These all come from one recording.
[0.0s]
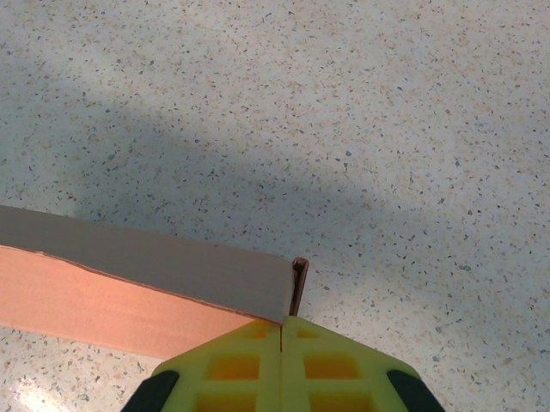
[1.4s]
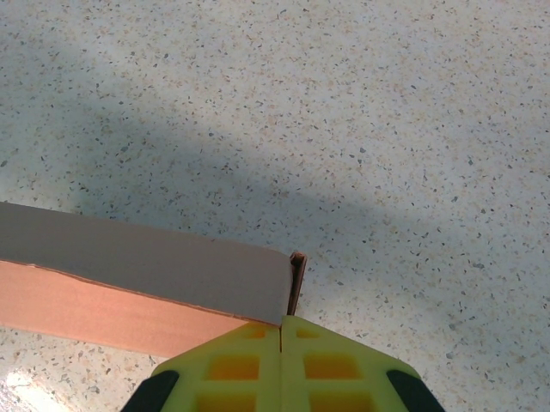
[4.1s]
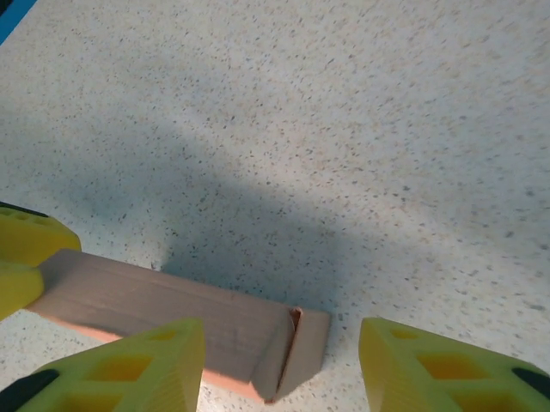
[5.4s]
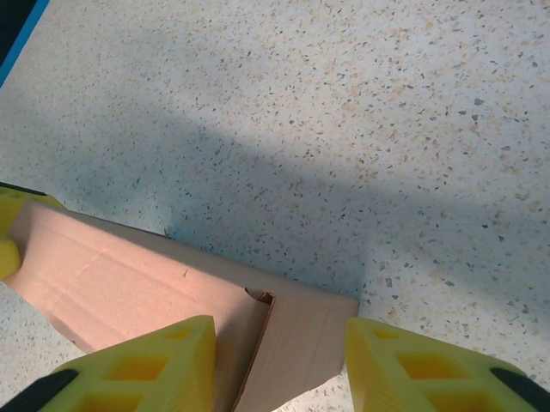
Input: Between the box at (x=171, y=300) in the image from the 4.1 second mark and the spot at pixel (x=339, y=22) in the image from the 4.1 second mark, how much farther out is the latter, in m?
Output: Around 0.163 meters
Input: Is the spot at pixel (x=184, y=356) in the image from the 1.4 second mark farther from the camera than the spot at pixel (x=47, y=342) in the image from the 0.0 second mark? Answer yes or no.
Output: No
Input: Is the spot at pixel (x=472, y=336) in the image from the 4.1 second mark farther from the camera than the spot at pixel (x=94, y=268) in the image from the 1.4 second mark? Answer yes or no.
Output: Yes
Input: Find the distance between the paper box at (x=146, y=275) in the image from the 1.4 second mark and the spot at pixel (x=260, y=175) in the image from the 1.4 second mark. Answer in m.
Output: Around 0.147 meters
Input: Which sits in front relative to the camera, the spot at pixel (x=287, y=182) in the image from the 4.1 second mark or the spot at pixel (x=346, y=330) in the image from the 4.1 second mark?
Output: The spot at pixel (x=346, y=330) in the image from the 4.1 second mark
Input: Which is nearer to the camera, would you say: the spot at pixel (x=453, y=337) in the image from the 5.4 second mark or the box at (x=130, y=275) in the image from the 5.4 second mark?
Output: The box at (x=130, y=275) in the image from the 5.4 second mark
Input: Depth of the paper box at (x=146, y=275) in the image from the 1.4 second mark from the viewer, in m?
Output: Around 0.098 meters
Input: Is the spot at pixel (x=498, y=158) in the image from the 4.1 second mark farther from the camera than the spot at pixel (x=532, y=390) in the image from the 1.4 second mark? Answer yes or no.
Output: Yes
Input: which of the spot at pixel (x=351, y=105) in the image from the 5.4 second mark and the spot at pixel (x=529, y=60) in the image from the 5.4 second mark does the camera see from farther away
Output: The spot at pixel (x=351, y=105) in the image from the 5.4 second mark
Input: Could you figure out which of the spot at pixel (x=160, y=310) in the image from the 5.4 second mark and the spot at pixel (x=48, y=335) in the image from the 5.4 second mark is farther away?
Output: The spot at pixel (x=48, y=335) in the image from the 5.4 second mark
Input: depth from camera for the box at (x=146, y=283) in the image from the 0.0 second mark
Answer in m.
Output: Around 0.091 meters
